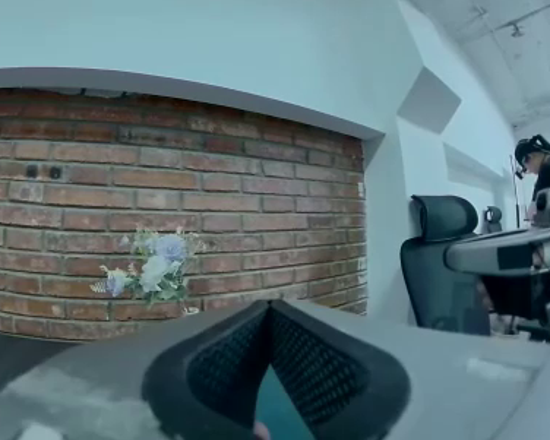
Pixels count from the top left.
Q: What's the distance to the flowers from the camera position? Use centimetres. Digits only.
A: 37.2
